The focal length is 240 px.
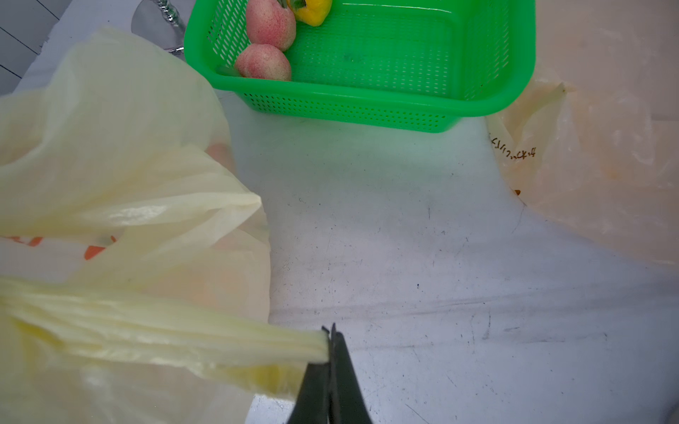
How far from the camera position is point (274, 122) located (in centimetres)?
35.6

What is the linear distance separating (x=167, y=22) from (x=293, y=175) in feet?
1.074

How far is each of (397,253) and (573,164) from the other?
0.660 feet

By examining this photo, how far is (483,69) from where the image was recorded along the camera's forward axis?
0.965ft

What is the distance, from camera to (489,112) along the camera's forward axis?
8.95 inches

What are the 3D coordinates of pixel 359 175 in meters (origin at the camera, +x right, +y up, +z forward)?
(0.039, 0.046, 0.323)

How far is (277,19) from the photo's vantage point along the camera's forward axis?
0.321 m

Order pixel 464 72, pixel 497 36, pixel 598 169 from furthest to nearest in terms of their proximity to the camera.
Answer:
1. pixel 464 72
2. pixel 497 36
3. pixel 598 169

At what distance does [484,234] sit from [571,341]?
0.429 feet

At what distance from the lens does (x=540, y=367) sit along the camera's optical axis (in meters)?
0.251

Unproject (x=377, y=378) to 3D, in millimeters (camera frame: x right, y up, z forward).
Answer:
(52, -172, 262)

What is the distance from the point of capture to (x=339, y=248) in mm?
301

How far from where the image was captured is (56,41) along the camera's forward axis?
43.8cm

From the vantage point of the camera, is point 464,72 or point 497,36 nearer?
point 497,36

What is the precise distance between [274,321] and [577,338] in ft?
1.099

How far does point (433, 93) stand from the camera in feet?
1.118

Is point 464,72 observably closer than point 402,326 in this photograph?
No

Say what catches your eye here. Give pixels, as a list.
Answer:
- green basket [348,106]
